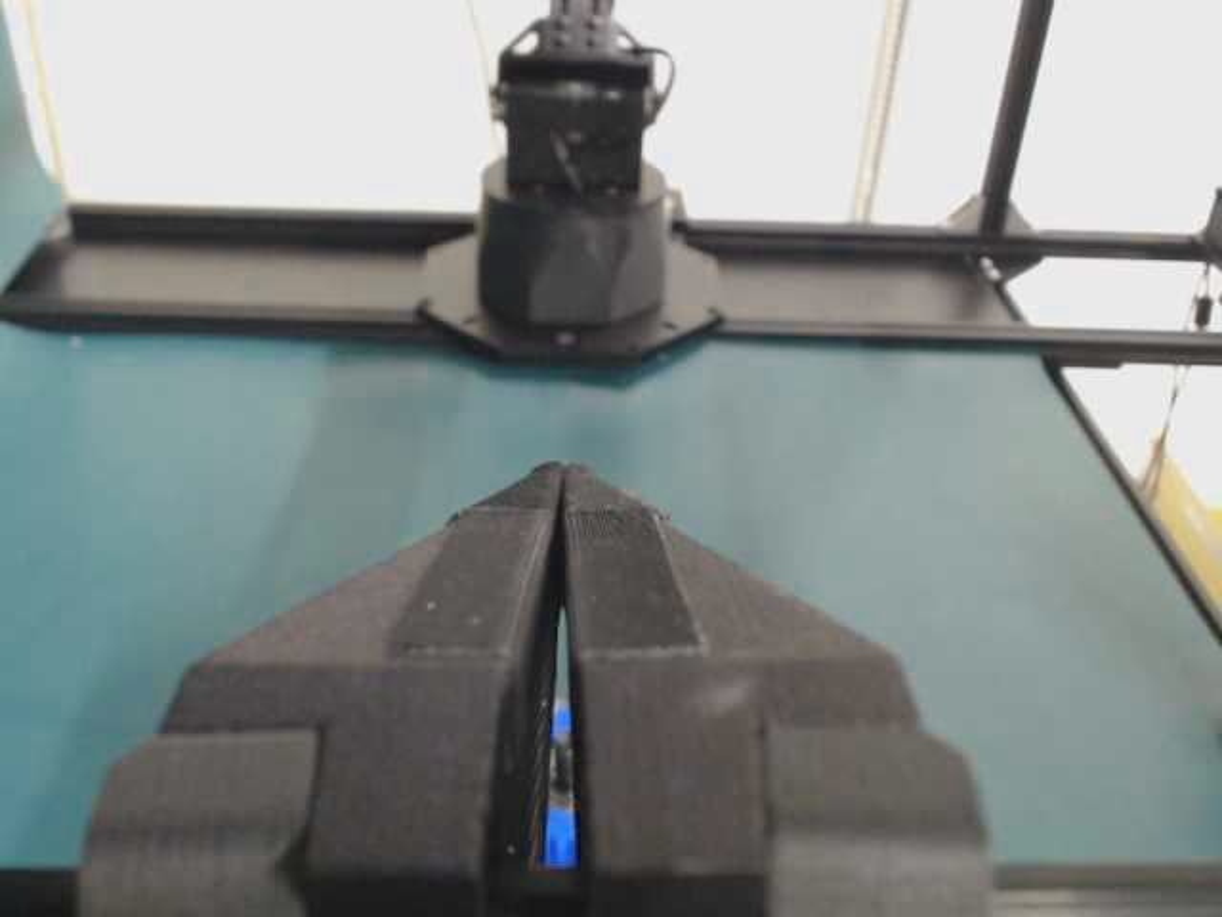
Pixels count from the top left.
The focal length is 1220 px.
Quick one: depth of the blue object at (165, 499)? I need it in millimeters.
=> 660 mm.
